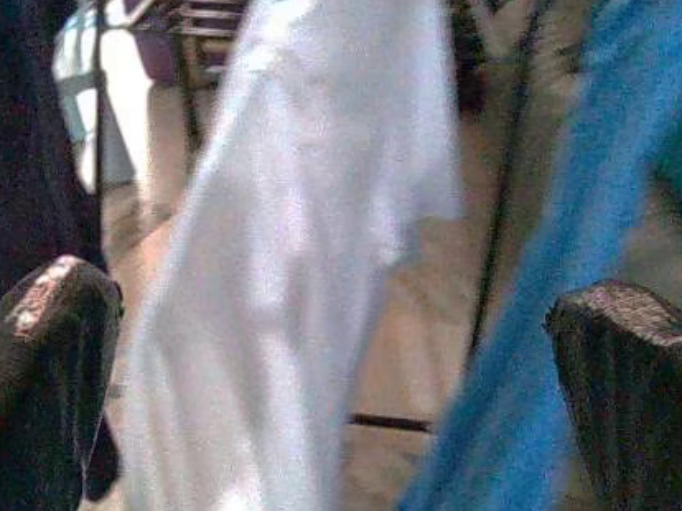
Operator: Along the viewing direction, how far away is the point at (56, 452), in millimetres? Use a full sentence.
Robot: From the lens, the point at (56, 452) is about 72 millimetres away.
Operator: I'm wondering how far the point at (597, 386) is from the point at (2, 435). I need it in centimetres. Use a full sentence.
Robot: Measured point to point, the point at (2, 435) and the point at (597, 386) are 7.2 centimetres apart.
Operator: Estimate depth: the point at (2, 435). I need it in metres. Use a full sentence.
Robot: The estimated depth of the point at (2, 435) from the camera is 0.059 metres.
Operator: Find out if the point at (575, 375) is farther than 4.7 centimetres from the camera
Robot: yes
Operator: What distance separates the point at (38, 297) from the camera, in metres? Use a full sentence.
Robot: From the lens, the point at (38, 297) is about 0.076 metres away.
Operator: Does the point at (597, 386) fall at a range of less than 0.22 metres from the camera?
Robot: yes
